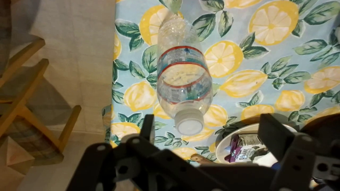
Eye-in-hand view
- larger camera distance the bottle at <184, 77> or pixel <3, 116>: pixel <3, 116>
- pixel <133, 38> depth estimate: 0.325 m
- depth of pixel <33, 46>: 1.033 m
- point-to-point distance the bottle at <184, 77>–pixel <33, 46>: 1.139 m
